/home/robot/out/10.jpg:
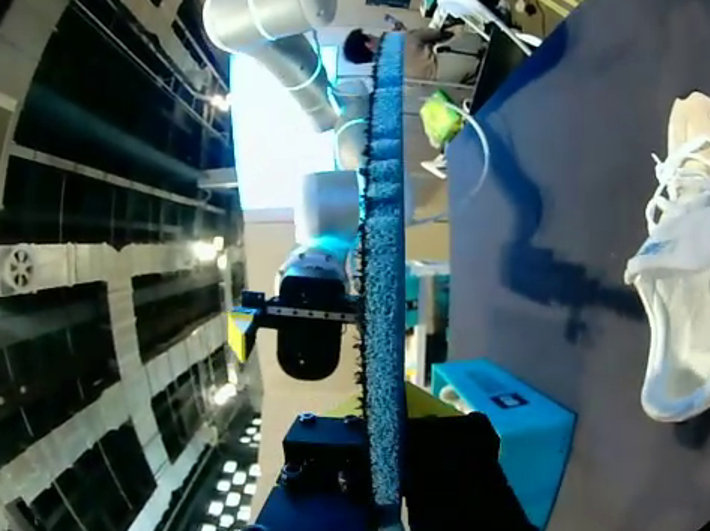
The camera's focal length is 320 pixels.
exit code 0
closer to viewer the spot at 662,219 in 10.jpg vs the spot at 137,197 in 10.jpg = spot at 662,219 in 10.jpg
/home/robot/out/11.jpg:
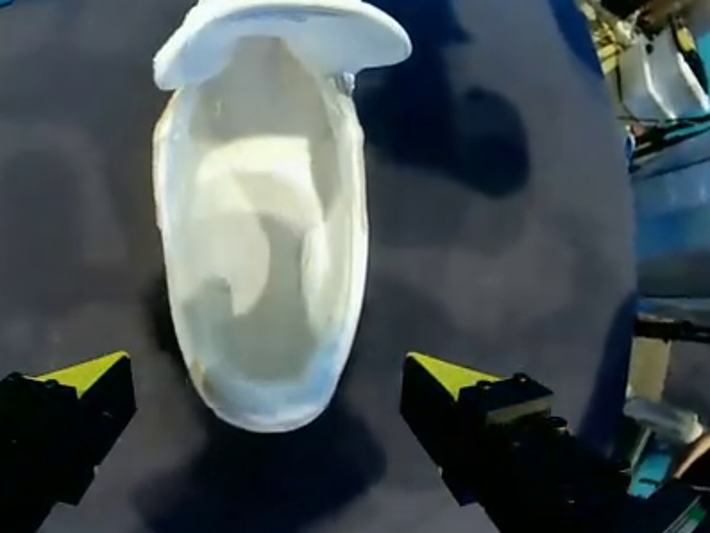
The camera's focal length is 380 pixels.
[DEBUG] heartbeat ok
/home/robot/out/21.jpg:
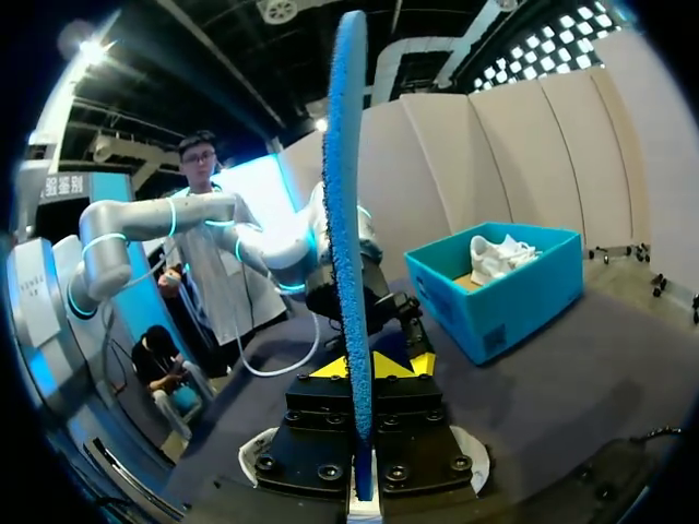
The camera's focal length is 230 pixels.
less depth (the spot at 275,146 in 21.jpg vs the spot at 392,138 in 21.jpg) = spot at 392,138 in 21.jpg
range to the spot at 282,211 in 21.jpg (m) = 1.76
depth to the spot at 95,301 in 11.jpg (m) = 0.20
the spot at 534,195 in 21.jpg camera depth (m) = 1.66
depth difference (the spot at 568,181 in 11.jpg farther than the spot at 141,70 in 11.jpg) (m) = 0.10
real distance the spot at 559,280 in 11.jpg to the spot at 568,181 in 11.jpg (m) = 0.09
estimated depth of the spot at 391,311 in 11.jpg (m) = 0.26
